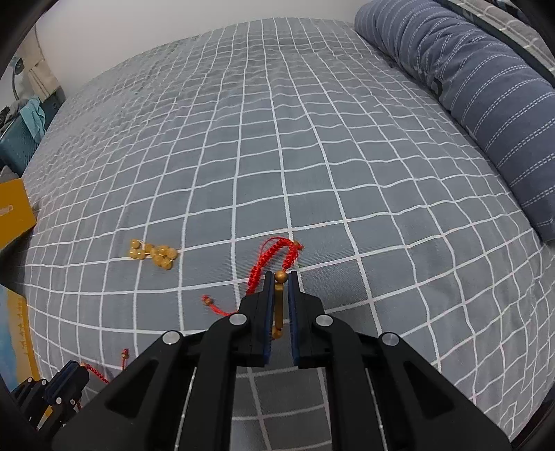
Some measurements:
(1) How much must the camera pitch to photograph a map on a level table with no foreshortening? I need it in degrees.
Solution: 31 degrees.
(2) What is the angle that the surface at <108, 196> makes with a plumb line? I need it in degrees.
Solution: 90 degrees.
